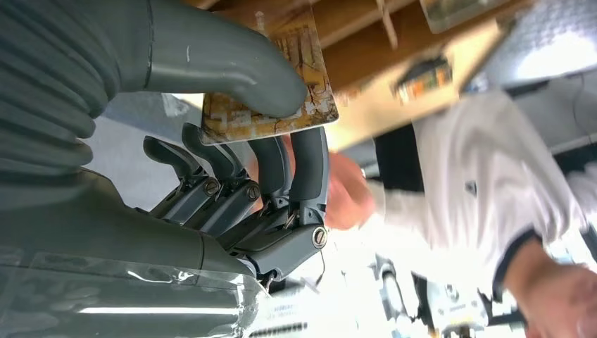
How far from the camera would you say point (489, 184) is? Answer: approximately 58.9 cm
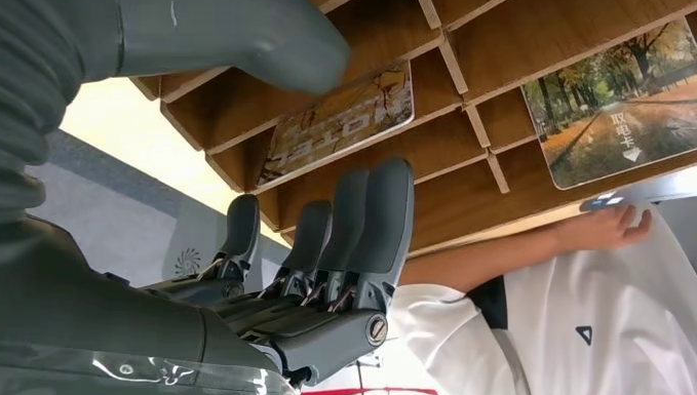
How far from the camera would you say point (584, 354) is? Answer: approximately 57.1 cm
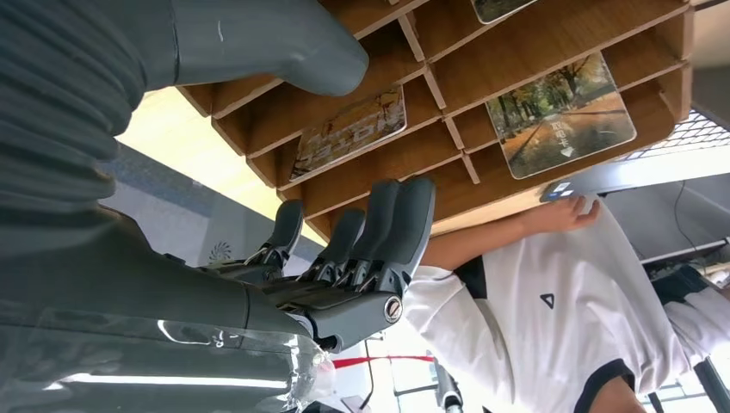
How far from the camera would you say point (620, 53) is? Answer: approximately 15.2 cm
